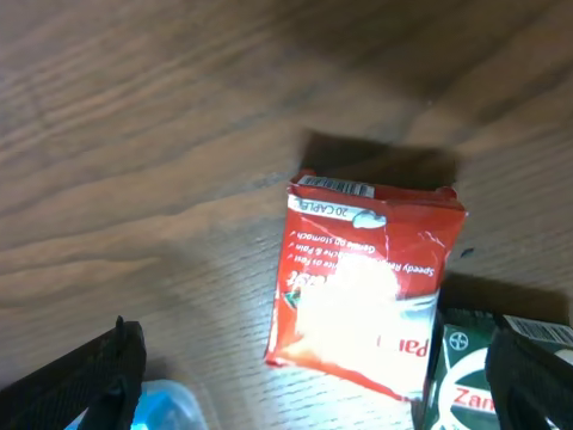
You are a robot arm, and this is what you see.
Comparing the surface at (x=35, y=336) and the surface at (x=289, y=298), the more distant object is the surface at (x=35, y=336).
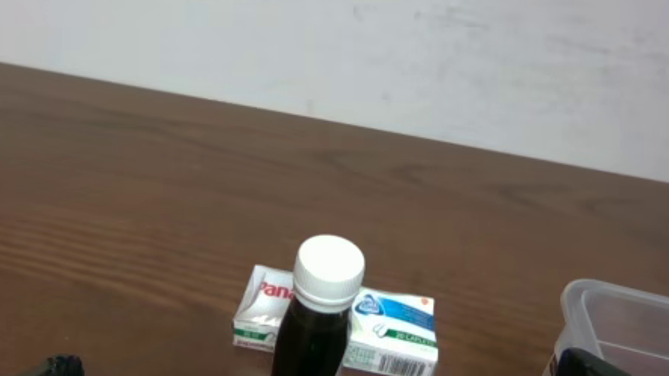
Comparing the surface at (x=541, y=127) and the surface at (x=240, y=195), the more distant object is the surface at (x=541, y=127).
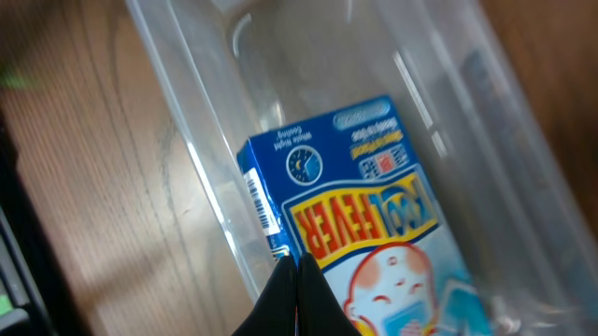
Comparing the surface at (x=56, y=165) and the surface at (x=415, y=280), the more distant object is the surface at (x=56, y=165).
